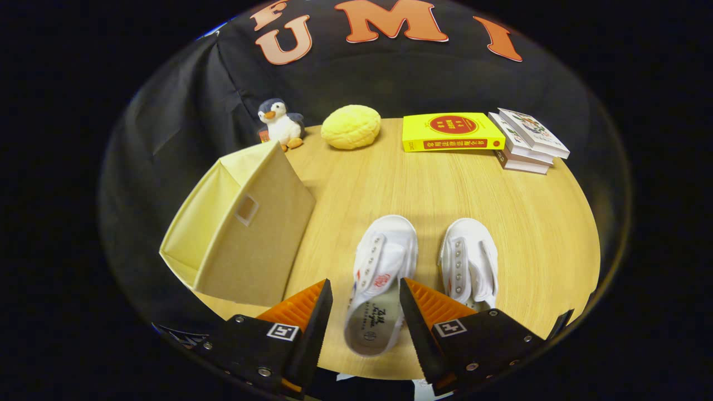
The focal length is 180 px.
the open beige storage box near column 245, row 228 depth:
7.6 inches
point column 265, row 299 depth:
8.5 inches
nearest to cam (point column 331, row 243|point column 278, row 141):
point column 278, row 141
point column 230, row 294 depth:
6.0 inches
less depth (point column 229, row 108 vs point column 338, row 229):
point column 338, row 229
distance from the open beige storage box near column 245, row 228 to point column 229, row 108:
37.1 inches
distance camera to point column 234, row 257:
6.8 inches
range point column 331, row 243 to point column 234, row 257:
6.8 inches
